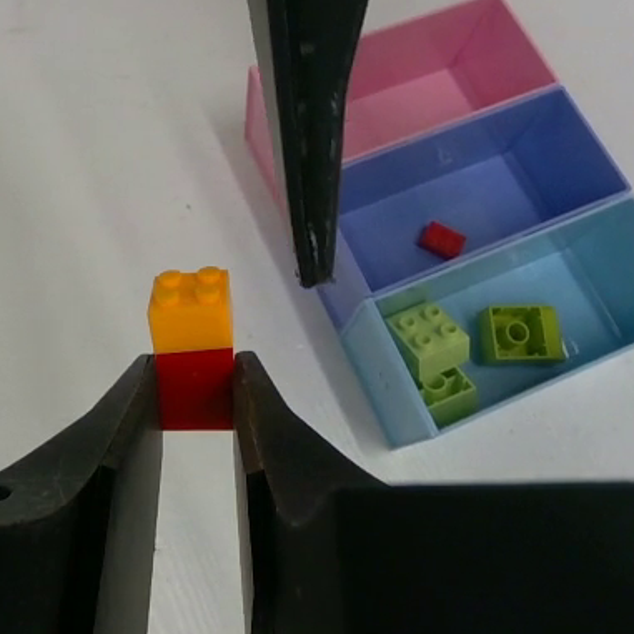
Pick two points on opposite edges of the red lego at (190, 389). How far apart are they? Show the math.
Real size ≈ 1.3 cm
Edges: (158, 389), (232, 389)
Apparent size = 232 - 158 = 74 px
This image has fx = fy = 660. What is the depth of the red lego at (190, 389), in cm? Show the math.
Distance = focal length * real size / apparent size = 660 * 1.3 / 74 = 11.6 cm
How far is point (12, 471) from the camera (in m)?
0.081
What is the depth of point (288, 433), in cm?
9.5
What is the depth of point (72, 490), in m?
0.075
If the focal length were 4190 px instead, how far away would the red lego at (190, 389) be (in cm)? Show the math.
Distance = focal length * real size / apparent size = 4190 * 1.3 / 74 = 73.6 cm
